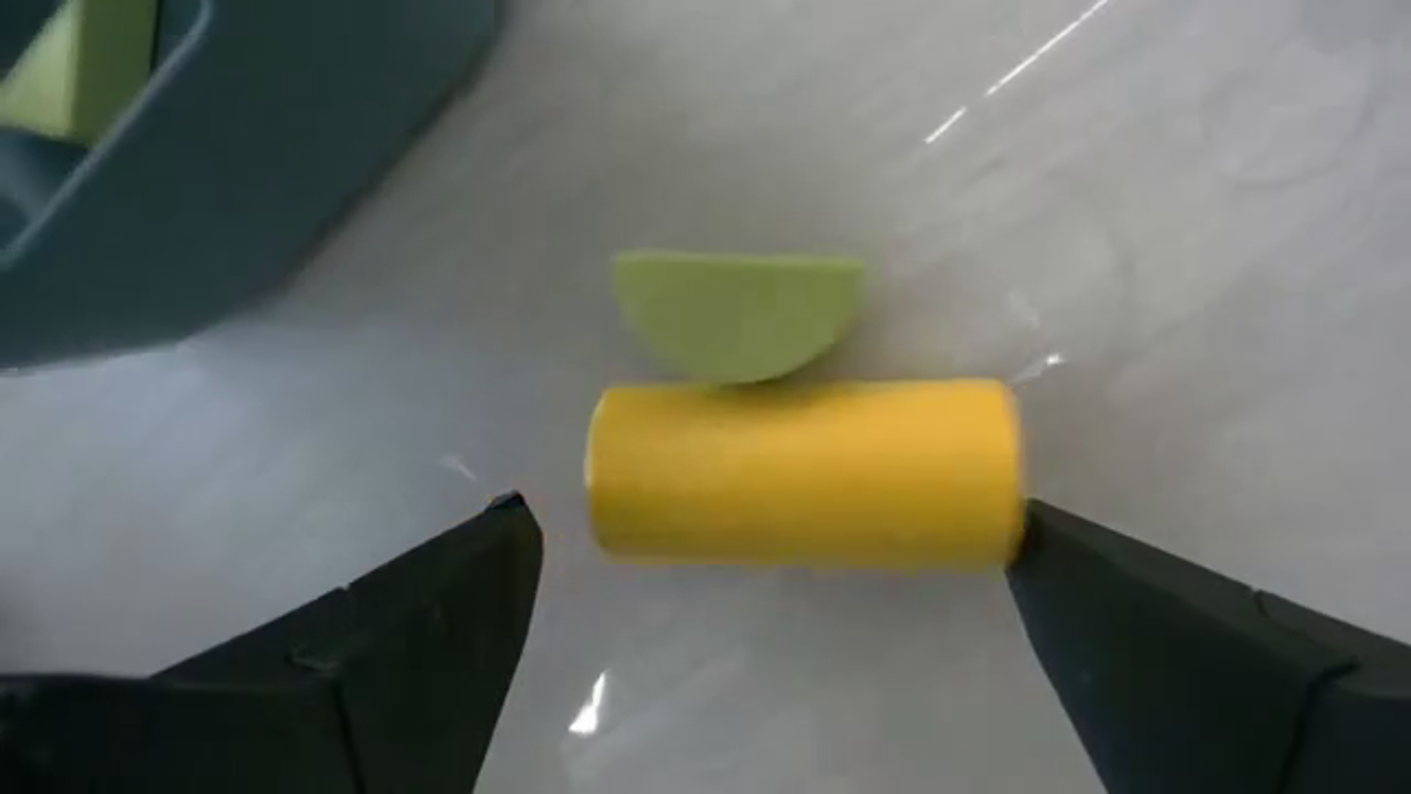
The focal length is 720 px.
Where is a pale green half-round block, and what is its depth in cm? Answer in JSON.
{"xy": [735, 314], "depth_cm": 10.9}
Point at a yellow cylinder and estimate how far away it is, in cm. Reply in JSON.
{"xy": [805, 468], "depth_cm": 10.6}
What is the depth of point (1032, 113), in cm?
12.6
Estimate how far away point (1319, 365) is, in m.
0.122
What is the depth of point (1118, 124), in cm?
12.4
